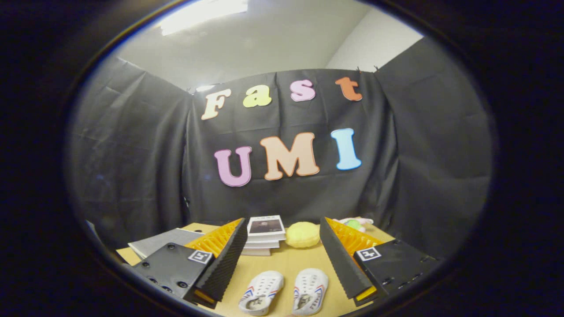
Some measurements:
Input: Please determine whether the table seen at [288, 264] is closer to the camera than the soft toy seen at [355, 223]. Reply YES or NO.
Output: YES.
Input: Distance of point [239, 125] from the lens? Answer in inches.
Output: 41.6 inches.
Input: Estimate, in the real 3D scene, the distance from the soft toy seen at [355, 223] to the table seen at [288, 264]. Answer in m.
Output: 0.320 metres.
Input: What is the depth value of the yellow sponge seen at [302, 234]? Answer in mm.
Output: 525 millimetres.
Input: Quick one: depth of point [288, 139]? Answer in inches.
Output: 39.4 inches.
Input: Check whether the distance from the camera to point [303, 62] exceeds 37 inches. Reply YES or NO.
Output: YES.
